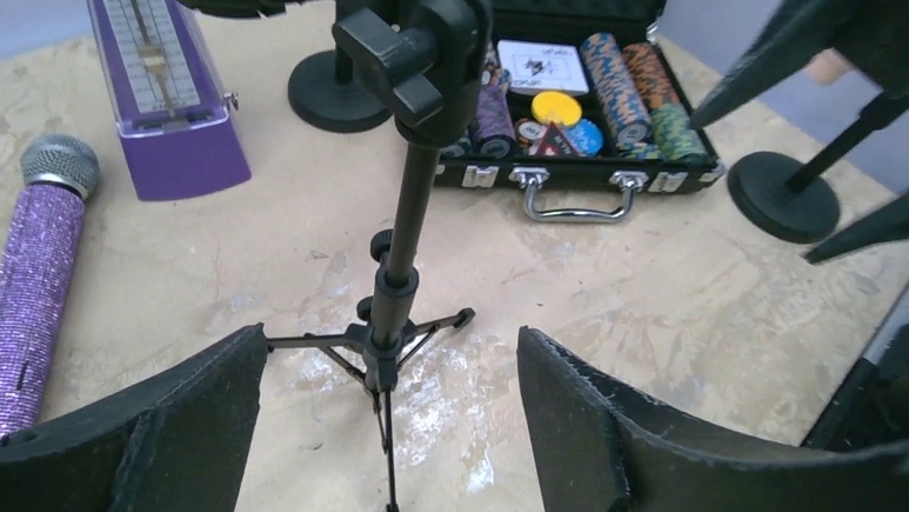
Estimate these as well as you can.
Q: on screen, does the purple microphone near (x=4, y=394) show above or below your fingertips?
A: below
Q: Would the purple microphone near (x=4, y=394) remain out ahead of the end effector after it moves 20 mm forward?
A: yes
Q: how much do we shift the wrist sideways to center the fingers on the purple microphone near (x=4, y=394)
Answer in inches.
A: left: 9.2
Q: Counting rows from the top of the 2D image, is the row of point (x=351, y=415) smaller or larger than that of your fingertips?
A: larger
